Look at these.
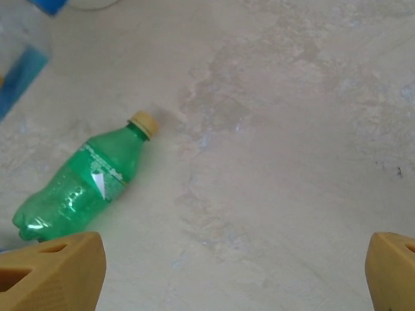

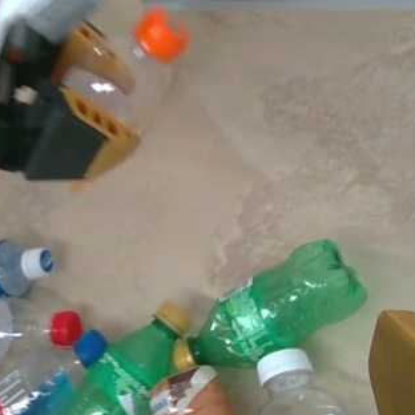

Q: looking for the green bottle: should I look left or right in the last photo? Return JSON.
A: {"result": "right"}
